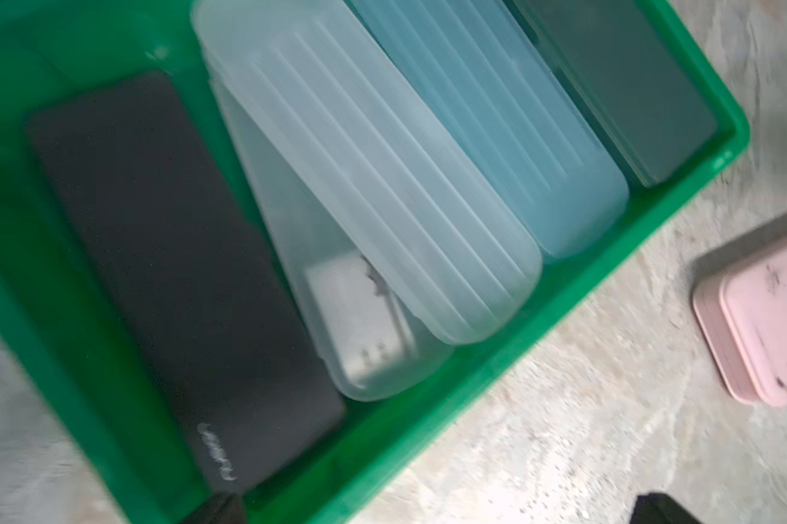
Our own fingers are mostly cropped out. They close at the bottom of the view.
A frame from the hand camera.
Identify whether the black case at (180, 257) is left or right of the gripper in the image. Left.
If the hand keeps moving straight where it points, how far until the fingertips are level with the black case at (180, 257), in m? 0.116 m.
